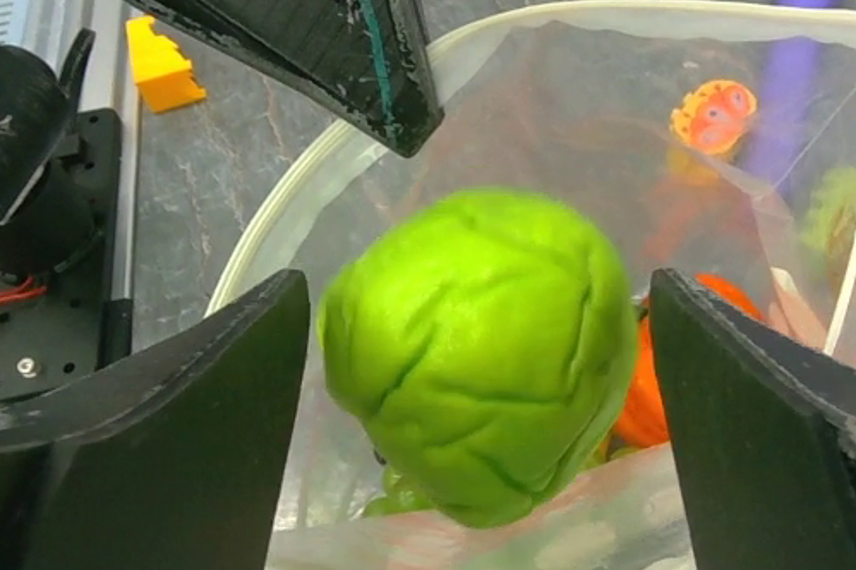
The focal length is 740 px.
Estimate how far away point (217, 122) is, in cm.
50.5
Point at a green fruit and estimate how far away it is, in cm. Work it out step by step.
Position in the image: (477, 323)
Edges: (376, 446), (609, 243)
Size in pixels = sqrt((609 - 376)**2 + (446 - 243)**2) = 309 px
Actual size ~ 6.0 cm
Distance = focal length * actual size / size in pixels = 740 * 6.0 / 309 = 14.4 cm
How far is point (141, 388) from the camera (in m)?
0.086
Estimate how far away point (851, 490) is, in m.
0.068
